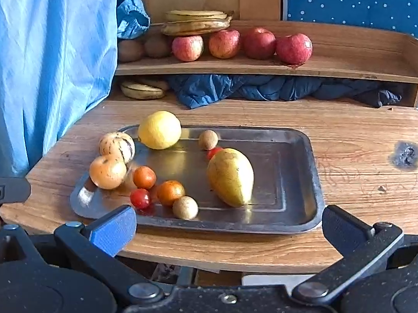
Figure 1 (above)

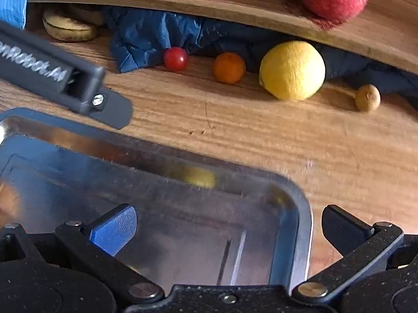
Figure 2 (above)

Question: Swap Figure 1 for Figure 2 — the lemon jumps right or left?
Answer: right

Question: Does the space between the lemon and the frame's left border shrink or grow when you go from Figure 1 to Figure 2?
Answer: grow

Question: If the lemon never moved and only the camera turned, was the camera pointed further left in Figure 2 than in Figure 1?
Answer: yes

